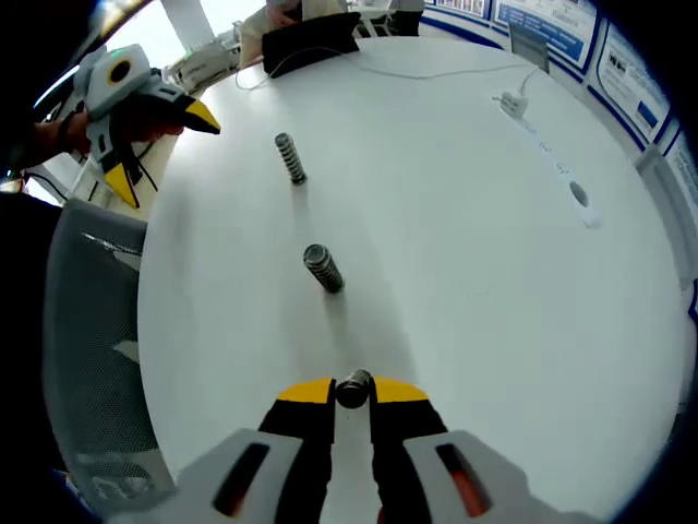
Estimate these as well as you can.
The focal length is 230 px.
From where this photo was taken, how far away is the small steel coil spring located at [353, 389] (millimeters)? I'd say 102mm.
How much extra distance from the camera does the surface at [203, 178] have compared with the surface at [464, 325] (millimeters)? Close to 89mm.
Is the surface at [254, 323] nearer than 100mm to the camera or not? No
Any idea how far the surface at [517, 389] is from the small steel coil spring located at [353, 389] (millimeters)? I get 139mm.
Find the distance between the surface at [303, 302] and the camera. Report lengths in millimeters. 173mm, roughly.
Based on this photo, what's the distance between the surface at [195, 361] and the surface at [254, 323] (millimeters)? Just about 77mm.
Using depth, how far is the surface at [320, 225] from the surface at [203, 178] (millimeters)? Just about 199mm.
